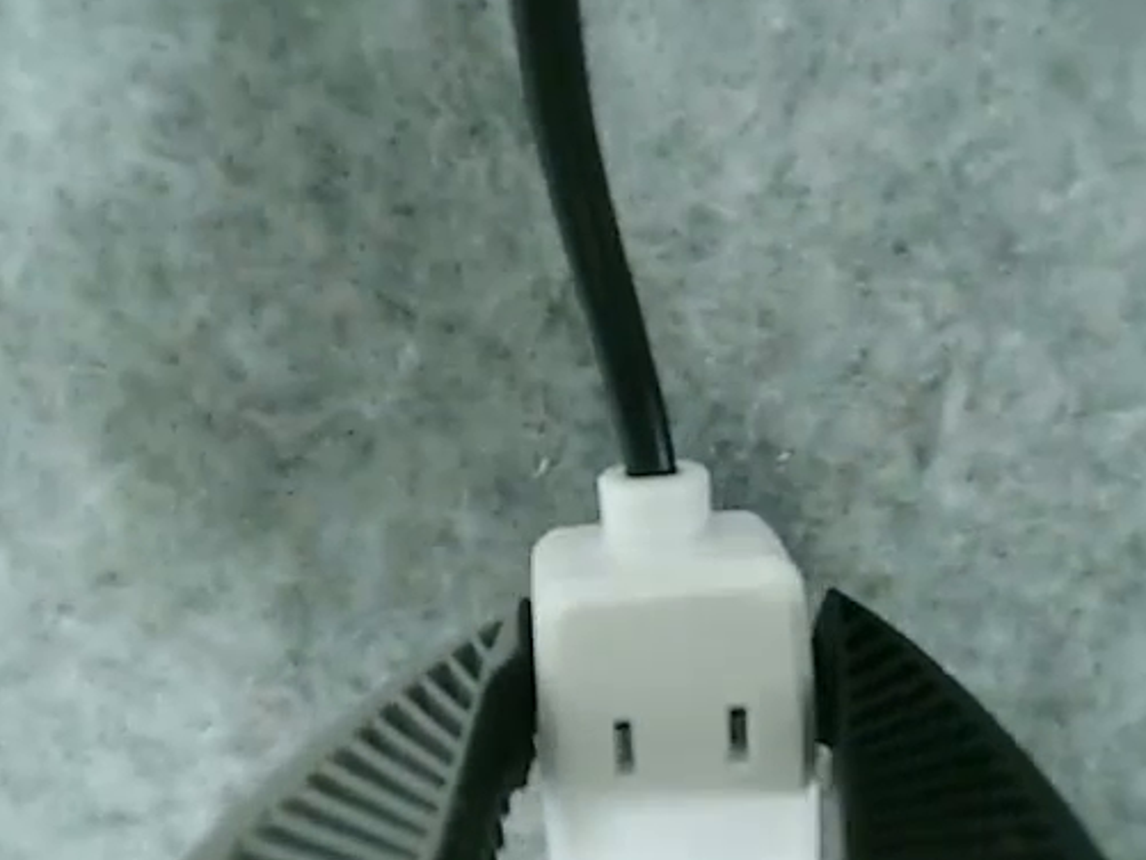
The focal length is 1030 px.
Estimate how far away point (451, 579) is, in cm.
14.5
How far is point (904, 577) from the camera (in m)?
0.134
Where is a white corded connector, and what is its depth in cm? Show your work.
Position in the image: (673, 655)
Opposite edges: (540, 728), (811, 714)
Size in the image = √((811 − 540)² + (728 − 714)²) = 271 px
Actual size ≈ 2.9 cm
Distance from the camera = focal length × actual size / size in the image = 1030 × 2.9 / 271 = 11.0 cm
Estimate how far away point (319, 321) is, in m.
0.139
